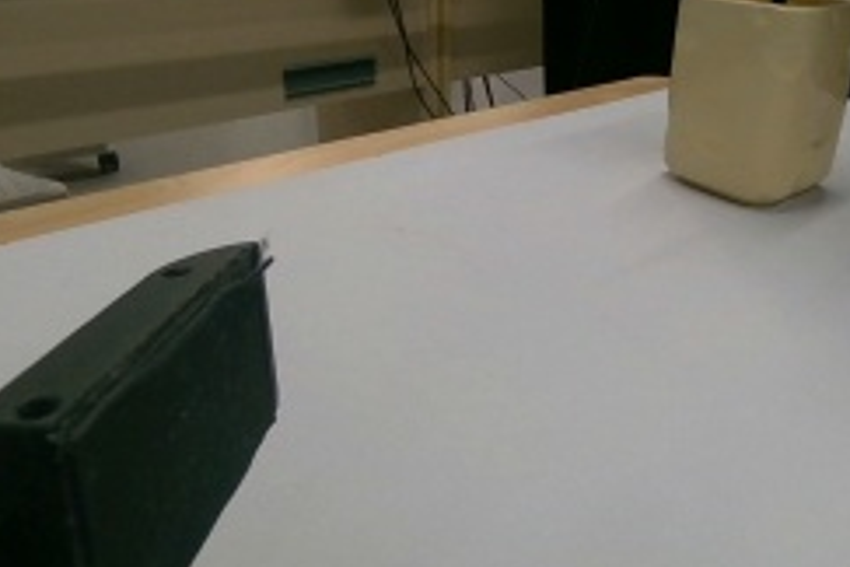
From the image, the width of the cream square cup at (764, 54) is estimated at 3.7 inches.
